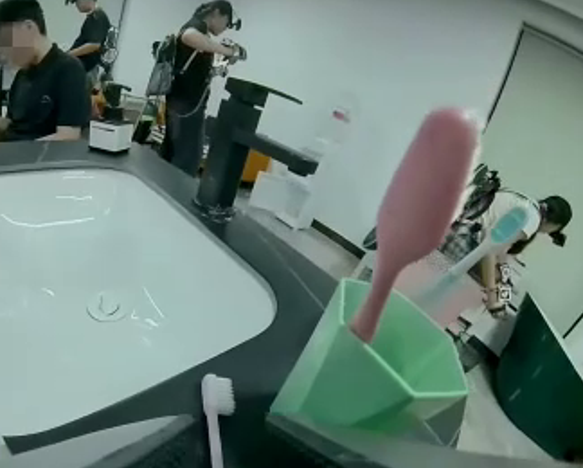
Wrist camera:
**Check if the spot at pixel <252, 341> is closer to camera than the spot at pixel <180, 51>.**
Yes.

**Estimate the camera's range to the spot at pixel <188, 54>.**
1.49 metres.

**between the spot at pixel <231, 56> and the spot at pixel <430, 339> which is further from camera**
The spot at pixel <231, 56>.

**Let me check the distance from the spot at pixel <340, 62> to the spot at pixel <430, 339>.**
3.11 metres.

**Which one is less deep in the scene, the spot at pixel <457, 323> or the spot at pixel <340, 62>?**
The spot at pixel <457, 323>.

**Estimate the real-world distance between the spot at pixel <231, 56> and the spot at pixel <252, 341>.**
1.83 metres.

